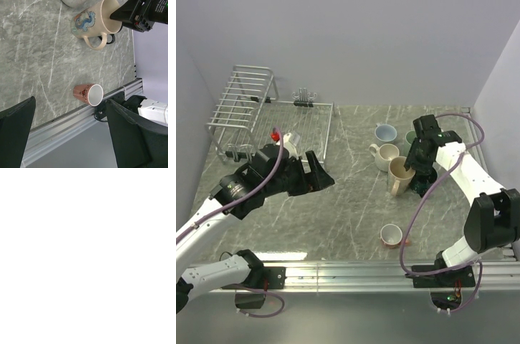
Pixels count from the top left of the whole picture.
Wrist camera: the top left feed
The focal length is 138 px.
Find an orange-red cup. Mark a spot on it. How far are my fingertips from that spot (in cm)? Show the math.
Where the fingertips would meet: at (70, 101), depth: about 14.9 cm
Orange-red cup: at (87, 94), depth: about 39.9 cm
Forward = object depth - fingertip depth = 39.9 - 14.9 = 25.0 cm
Right of the fingertips: about 4.0 cm
Down from the fingertips: about 1.2 cm
Total distance = sqrt(forward^2 + right^2 + down^2) = sqrt(25.0^2 + 4.0^2 + 1.2^2) = 25.3 cm
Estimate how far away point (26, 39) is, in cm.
36.3
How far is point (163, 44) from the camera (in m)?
0.647
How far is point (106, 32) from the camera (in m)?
0.365
